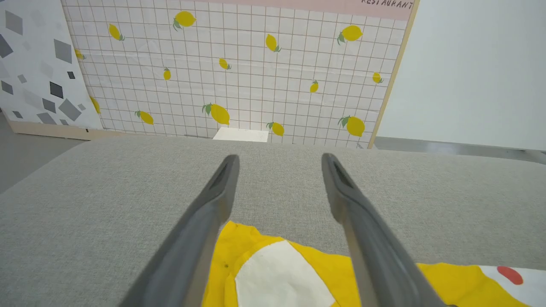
Q1. What distance is the spot at (115,235) from the camera at? A rough figure will do.
A1. roughly 8 inches

Q2. From the camera, how far is the spot at (128,74)? A rough figure will do.
A2. roughly 33 inches

Q3. Locate a lemon-print wall and estimate the distance from the camera (inches).
A3. (239,68), 32 inches

